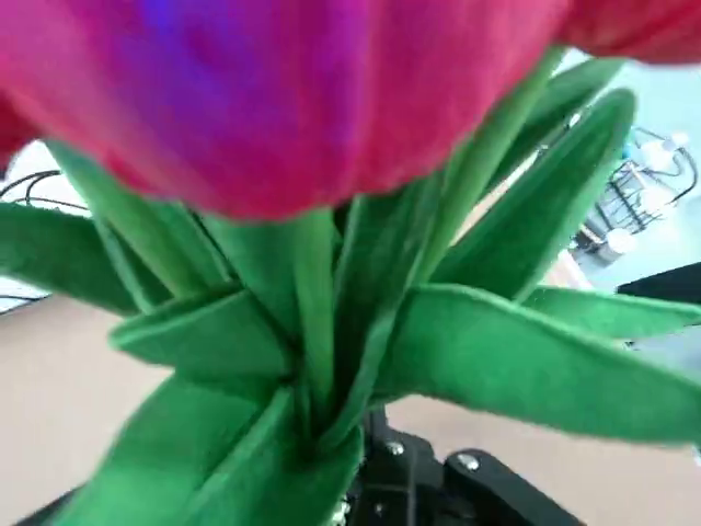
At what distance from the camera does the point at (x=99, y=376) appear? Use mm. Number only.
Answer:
580
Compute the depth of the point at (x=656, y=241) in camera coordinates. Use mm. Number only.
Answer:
1628
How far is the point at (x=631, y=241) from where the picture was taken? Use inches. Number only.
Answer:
61
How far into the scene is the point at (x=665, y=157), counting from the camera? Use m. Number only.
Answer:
1.74
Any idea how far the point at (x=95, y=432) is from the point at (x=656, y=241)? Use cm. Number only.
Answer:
188
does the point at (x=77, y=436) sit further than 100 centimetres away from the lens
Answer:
no
